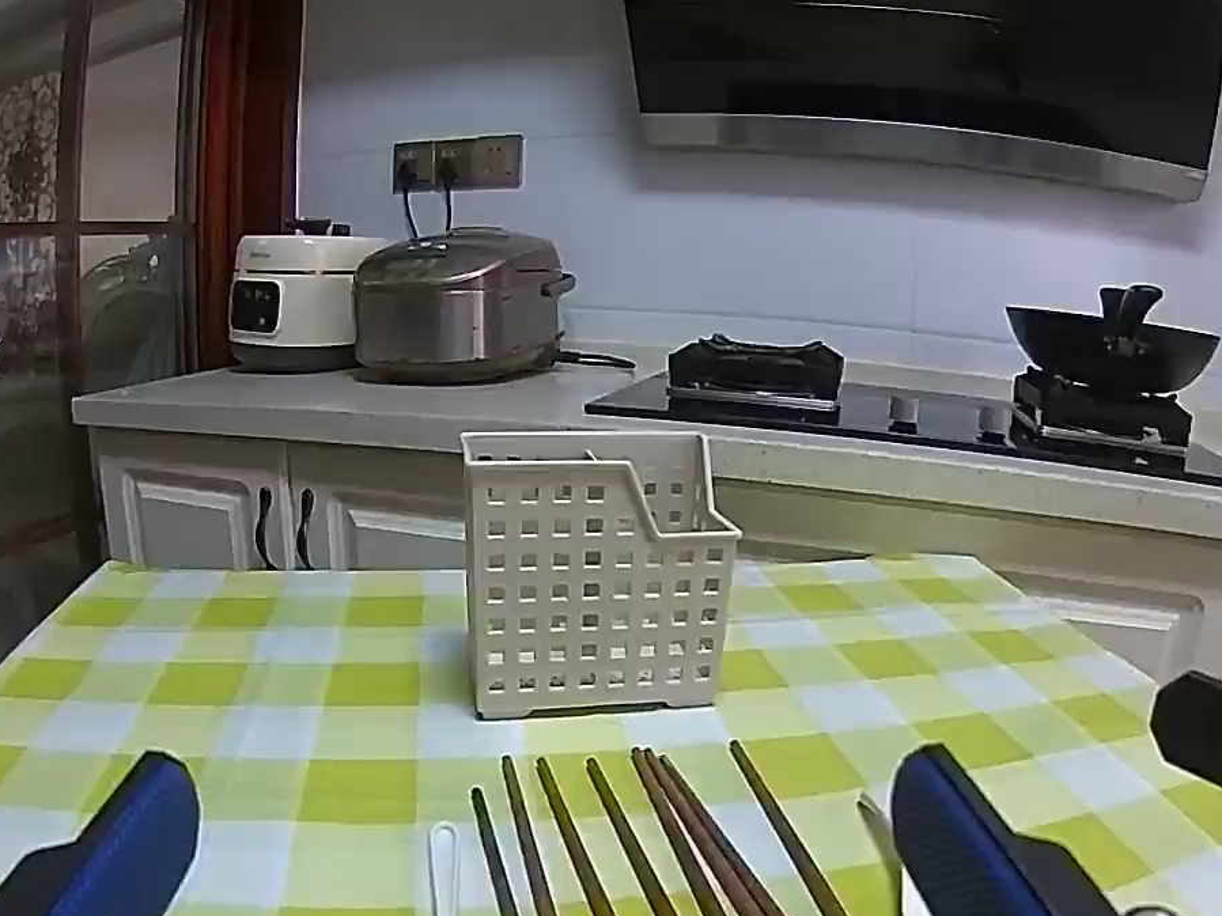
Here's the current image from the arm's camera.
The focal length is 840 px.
Q: If I poke the wok on its right side, will it slide toward the centre of the photo?
A: yes
Q: Should a rope on the wok be pulled leftwards to centre it in the frame?
A: yes
